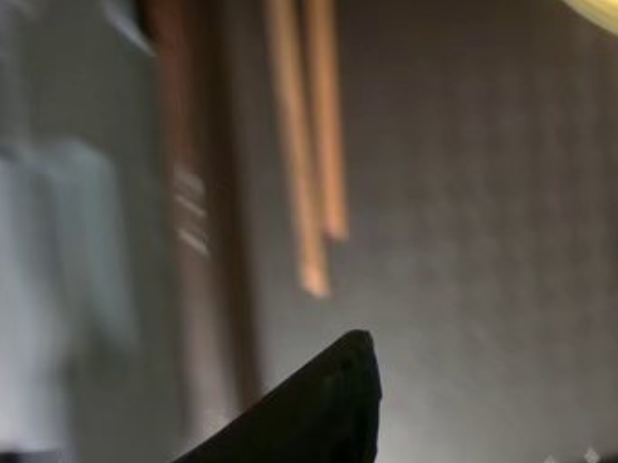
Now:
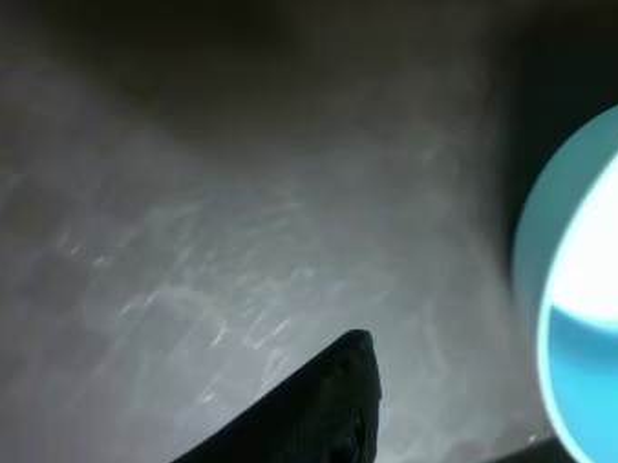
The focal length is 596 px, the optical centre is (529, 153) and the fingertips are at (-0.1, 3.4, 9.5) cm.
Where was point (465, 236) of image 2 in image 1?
[616, 290]
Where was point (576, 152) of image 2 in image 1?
out of view
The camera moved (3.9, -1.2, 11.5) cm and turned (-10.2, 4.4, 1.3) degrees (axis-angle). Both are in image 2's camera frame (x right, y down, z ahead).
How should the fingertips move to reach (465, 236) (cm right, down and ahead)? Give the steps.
In image 1: (616, 290)
Lens distortion: small
With the camera's turn undone = (616, 290) rotated by (10.2, -4.4, -1.3) degrees = (570, 179)
Shift in x = 570 - 465 = 105 px
Pixels from centre = 570 - 529 = 41 px
Depth = (focal length · move right - pixels from centre · move ahead) / shift = (596 · 3.9 - 41 · 11.5) / 105 = (2324.4 - 471.5) / 105 = 1852.9 / 105 = 17.6 cm
Right of the camera = (x - centre x) · depth / focal length = (465 - 529) · 17.6 / 596 = -1.9 cm
Down from the camera = (y - centre y) · depth / focal length = (236 - 153) · 17.6 / 596 = 2.5 cm
Offset = (right, down, depth) - fingertips = (-1.9, 2.5, 17.6) - (-0.1, 3.4, 9.5) = (-1.8, -0.9, 8.1) cm
Between the fingers? no
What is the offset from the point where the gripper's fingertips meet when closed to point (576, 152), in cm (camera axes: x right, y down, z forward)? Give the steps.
In image 1: out of view, so can't triangulate
Depth ≈ 15.9 cm
Right of the camera = (x - centre x) · depth / focal length = (576 - 529) · 15.9 / 596 = 1.3 cm
Down from the camera = (y - centre y) · depth / focal length = (152 - 153) · 15.9 / 596 = 0.0 cm
Offset = (right, down, depth) - fingertips = (1.3, 0.0, 15.9) - (-0.1, 3.4, 9.5) = (1.4, -3.4, 6.4) cm
Between the fingers? no
